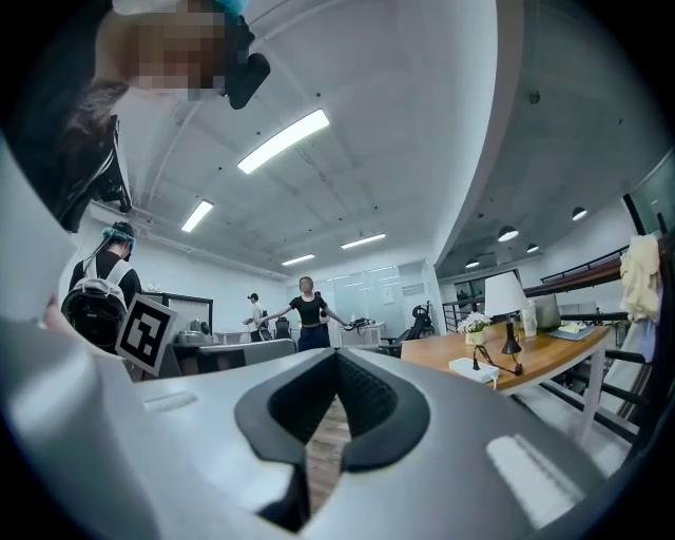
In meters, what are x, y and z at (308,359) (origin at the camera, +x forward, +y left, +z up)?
(0.088, 0.017, -0.053)

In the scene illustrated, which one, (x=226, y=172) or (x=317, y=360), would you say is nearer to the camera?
(x=317, y=360)

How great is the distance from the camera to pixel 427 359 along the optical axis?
0.711m

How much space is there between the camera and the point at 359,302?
466.9cm

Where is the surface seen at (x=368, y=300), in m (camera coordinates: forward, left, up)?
(4.573, -0.918, -0.867)

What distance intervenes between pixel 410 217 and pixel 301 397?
498.5 centimetres

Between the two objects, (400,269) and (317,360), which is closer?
(317,360)

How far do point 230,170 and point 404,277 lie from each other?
195.10 inches

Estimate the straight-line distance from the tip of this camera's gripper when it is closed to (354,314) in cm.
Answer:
469.8

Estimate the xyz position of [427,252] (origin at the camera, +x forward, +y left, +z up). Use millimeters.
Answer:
(4167, -2569, 509)

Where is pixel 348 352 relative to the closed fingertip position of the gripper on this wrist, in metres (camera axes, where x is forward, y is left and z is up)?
(-0.009, -0.014, -0.001)

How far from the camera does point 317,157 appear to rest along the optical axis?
2.495m

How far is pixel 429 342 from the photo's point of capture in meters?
1.045

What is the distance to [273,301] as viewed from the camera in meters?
5.443

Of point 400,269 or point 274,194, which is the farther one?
point 400,269

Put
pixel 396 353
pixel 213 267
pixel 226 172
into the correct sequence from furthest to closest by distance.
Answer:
pixel 213 267 → pixel 226 172 → pixel 396 353

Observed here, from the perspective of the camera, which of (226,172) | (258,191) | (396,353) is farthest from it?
(258,191)

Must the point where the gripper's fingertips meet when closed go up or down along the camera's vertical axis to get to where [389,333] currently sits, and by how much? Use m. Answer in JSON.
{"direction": "down", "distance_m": 1.665}

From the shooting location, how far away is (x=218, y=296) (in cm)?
387.5

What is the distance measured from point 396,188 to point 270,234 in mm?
3722

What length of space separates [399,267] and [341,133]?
145.42 inches

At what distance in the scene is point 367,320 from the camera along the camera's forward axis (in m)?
3.519

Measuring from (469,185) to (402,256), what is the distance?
322.8cm

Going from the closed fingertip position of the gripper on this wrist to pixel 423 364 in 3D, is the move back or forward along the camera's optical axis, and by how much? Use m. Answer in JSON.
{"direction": "forward", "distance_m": 0.552}

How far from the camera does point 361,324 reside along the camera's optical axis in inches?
132.17

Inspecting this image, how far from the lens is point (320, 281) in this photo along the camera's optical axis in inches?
211.00

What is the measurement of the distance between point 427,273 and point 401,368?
4864mm
